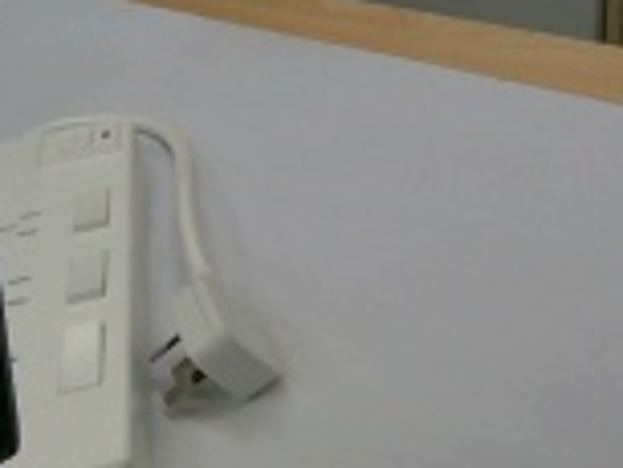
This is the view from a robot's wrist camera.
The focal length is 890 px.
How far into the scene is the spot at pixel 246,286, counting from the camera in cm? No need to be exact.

35

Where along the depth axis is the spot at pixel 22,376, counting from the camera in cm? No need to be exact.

29

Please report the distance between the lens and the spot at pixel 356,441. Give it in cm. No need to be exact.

28

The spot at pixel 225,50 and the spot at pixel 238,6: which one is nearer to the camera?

spot at pixel 225,50

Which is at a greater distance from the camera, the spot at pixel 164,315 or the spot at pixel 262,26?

spot at pixel 262,26

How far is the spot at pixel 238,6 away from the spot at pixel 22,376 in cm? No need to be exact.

40

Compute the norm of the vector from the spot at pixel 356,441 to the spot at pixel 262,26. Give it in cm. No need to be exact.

38

